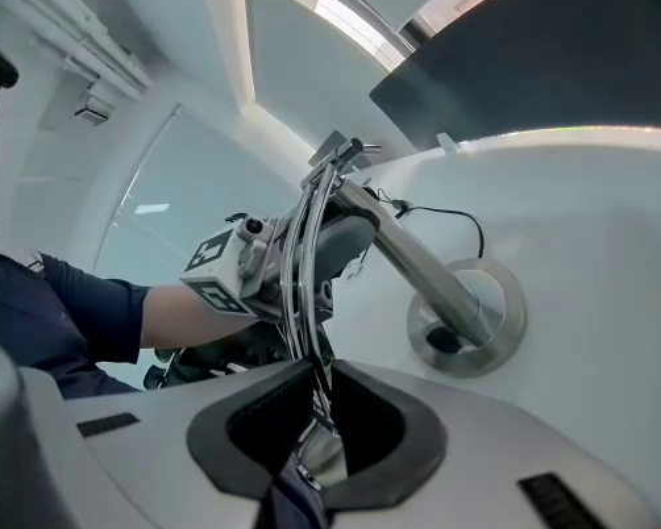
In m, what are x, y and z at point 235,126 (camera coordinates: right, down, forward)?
(-0.950, -1.380, 1.639)

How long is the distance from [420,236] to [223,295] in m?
0.375

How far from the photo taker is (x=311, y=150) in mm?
1879

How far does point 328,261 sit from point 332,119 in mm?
1346

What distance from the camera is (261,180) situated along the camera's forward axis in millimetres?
1889

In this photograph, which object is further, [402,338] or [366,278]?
[366,278]

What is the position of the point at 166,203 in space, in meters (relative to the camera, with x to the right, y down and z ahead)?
(-1.741, -0.656, 1.705)

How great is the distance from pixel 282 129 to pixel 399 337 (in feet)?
7.056

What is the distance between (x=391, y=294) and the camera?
0.369 metres

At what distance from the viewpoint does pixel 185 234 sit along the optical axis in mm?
1859

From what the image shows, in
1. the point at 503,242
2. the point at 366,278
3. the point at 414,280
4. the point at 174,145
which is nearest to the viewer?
the point at 414,280

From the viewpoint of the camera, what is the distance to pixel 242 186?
186.2 cm

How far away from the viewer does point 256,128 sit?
5.540 ft

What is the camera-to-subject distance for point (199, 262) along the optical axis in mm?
178

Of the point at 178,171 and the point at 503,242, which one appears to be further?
the point at 178,171

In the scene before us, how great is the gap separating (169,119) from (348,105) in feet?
6.410

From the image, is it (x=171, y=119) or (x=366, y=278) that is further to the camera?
(x=171, y=119)

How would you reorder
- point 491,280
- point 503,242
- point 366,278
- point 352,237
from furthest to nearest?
point 366,278
point 503,242
point 491,280
point 352,237

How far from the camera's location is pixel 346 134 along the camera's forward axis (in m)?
1.185

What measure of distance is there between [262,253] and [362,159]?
3.241 ft

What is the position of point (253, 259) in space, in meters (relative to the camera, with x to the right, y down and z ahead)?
(-0.070, -0.004, 0.174)

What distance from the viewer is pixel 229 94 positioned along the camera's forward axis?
1.246 meters

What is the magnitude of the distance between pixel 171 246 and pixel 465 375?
256.8 centimetres
